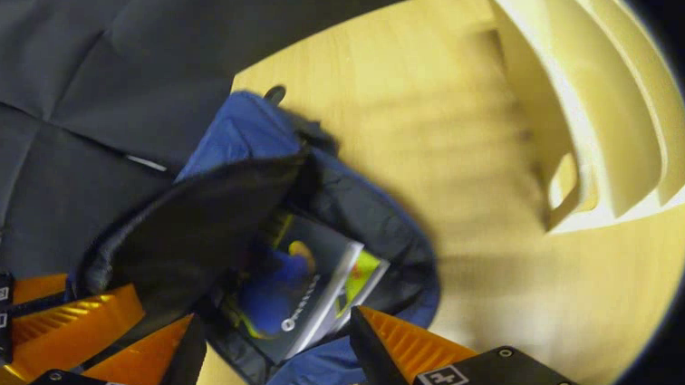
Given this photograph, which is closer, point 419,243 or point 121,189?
point 419,243

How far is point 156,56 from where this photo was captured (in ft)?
1.443

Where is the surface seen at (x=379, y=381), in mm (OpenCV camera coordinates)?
(23, 89, 99)

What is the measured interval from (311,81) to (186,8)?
0.284 m

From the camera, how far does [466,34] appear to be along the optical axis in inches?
13.92

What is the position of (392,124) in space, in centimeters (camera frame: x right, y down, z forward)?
(7.1, -10.0, 37.9)

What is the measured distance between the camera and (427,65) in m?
0.376

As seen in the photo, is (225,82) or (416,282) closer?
(416,282)

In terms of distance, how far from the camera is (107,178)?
0.575 m

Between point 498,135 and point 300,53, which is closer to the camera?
point 498,135

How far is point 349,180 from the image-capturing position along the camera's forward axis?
1.029 ft

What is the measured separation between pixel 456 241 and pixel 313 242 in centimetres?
15.9

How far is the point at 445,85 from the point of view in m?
0.353

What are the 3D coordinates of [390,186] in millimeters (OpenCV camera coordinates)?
(59, -9, 355)

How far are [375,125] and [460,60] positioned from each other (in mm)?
171

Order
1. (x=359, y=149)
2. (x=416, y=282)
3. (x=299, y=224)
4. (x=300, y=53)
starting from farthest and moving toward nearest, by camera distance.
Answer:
1. (x=300, y=53)
2. (x=359, y=149)
3. (x=299, y=224)
4. (x=416, y=282)

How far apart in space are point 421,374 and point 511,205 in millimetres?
247

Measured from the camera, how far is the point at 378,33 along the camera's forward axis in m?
0.445

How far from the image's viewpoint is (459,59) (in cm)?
35.0

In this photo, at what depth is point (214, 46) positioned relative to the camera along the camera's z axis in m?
0.472

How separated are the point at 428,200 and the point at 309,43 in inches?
17.37

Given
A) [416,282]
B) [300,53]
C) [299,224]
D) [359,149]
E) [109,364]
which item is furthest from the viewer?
[300,53]

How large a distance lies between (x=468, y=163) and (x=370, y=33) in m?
0.323
